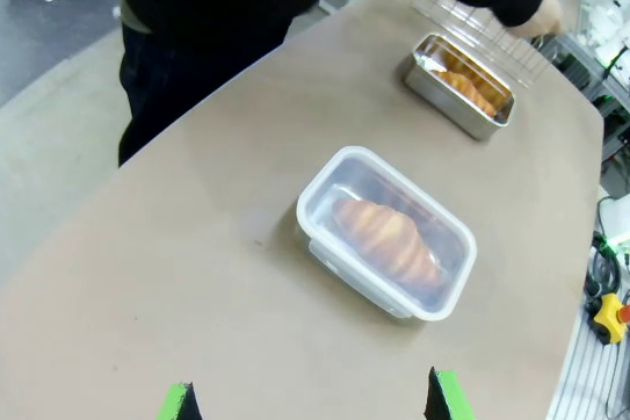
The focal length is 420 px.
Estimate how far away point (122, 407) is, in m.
0.341
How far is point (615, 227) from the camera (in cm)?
79.8
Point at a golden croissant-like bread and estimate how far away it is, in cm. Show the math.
Location: (385, 237)
Edge pixels: (336, 200), (438, 276)
Size in pixels = sqrt((438 - 336)^2 + (276 - 200)^2) = 127 px
True size: about 14.0 cm
Distance = focal length * true size / size in pixels = 420 * 14.0 / 127 = 46.3 cm
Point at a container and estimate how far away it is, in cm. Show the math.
Location: (418, 283)
Edge pixels: (312, 180), (459, 294)
Size in pixels = sqrt((459 - 312)^2 + (294 - 180)^2) = 186 px
True size: about 19.1 cm
Distance = focal length * true size / size in pixels = 420 * 19.1 / 186 = 43.1 cm
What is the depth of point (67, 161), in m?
1.331
